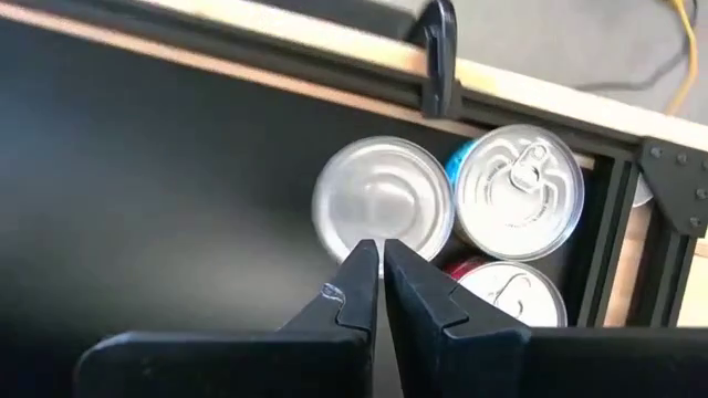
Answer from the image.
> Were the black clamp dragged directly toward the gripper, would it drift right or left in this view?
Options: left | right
left
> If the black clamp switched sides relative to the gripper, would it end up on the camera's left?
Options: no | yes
yes
